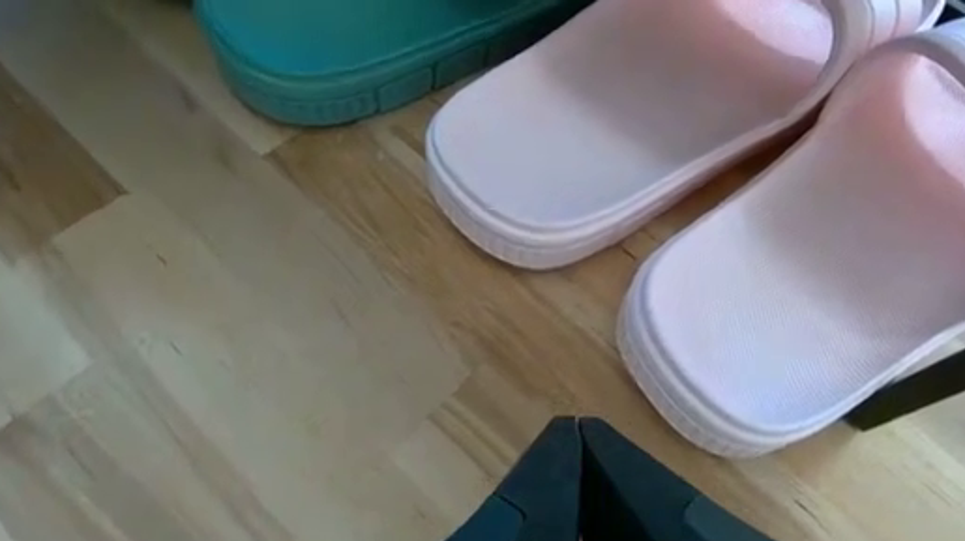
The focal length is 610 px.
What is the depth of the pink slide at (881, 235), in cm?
21.8
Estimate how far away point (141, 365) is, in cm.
19.7
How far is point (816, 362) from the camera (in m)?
0.195
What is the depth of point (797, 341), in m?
0.197
